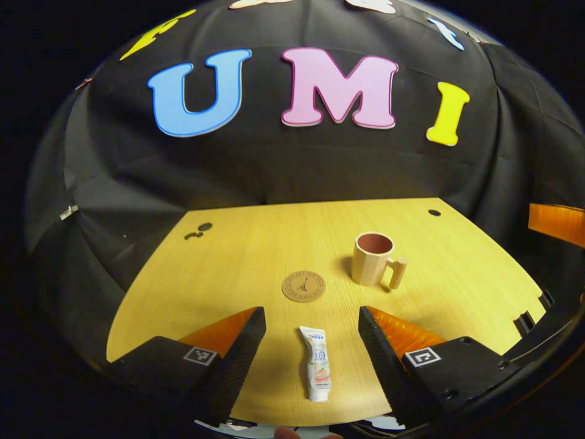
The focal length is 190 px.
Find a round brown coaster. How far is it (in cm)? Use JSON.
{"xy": [304, 286], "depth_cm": 38.4}
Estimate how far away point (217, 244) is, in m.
0.500
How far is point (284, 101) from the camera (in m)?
0.444
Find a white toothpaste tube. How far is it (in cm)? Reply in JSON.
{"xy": [315, 372], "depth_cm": 21.2}
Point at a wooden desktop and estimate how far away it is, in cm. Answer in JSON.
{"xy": [241, 256], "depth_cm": 46.4}
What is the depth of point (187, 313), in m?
0.292
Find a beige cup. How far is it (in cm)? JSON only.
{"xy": [375, 260], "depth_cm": 34.0}
